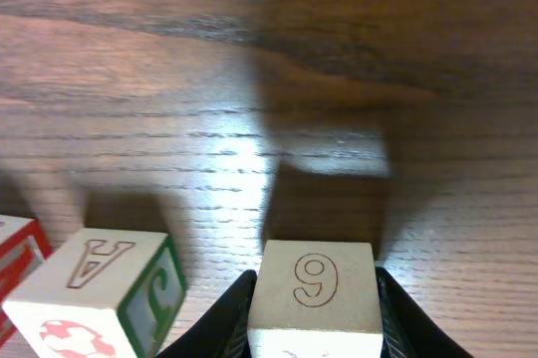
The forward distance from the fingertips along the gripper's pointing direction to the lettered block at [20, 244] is 1.0cm.
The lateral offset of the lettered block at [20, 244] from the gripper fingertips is 9.0cm to the left.
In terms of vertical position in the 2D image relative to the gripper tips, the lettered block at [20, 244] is further up.
